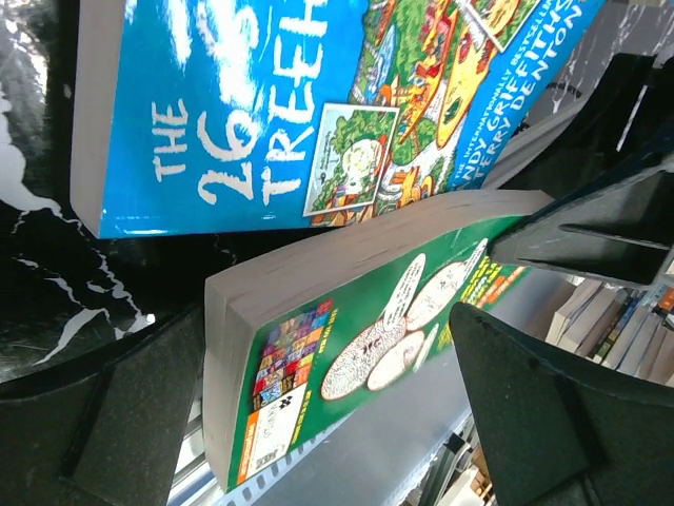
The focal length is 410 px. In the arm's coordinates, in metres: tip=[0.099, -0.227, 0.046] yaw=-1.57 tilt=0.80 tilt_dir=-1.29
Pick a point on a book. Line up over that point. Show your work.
Book: at (319, 322)
Spot straight below the gripper: (333, 310)
Gap right in the image ≈ -0.009 m
Gap up in the image ≈ 0.001 m
Image right, in the arm's axes = (cos(yaw), sin(yaw)) = (cos(-1.57), sin(-1.57)) = (0.001, -1.000)
Image up, in the arm's axes = (-sin(yaw), cos(yaw)) = (1.000, 0.001)
Move = gap right × image right + gap up × image up = -0.009 × (0.001, -1.000) + 0.001 × (1.000, 0.001) = (0.001, 0.009) m
New position = tip + move = (0.099, -0.227) + (0.001, 0.009) = (0.100, -0.218) m
Distance to move = √(0.001² + 0.009²) = 0.009 m
Already lined up (within 0.02 m)? 0.009 < 0.02, so yes
